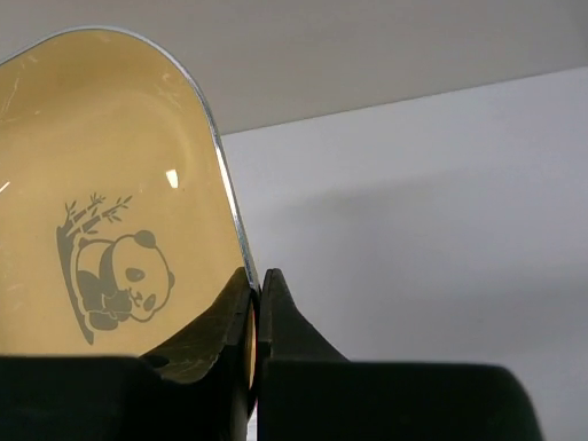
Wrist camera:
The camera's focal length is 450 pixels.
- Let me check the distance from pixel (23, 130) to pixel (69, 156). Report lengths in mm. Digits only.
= 23
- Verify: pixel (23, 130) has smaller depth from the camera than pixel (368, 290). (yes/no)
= yes
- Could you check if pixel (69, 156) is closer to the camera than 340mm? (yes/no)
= yes
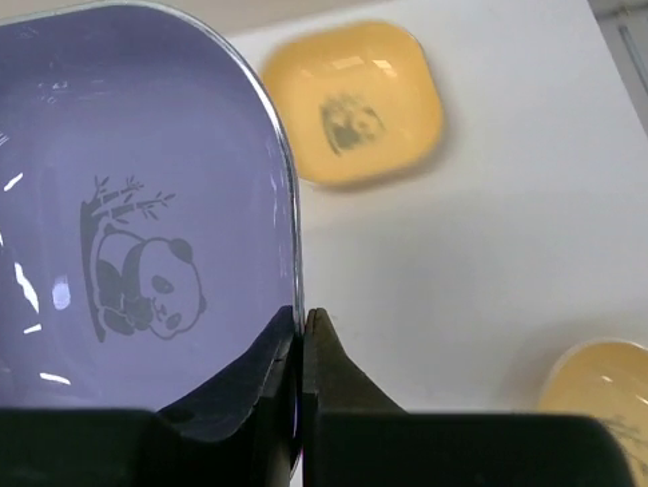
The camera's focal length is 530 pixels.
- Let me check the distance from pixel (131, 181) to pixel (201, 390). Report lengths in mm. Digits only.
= 110
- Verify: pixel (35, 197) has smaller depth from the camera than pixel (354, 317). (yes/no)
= yes
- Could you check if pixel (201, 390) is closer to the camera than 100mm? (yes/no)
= yes
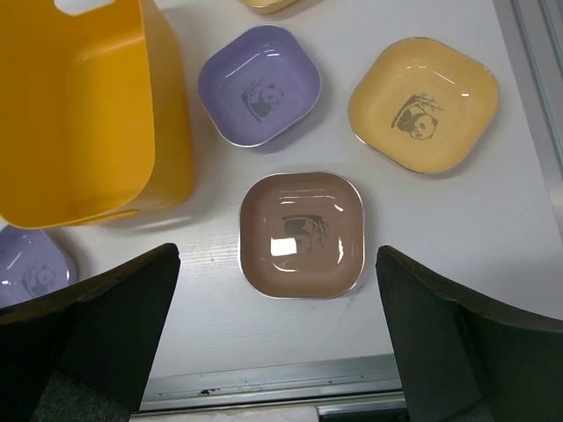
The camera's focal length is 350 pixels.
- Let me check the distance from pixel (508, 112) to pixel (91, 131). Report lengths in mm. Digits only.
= 553
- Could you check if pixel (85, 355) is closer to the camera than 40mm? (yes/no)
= no
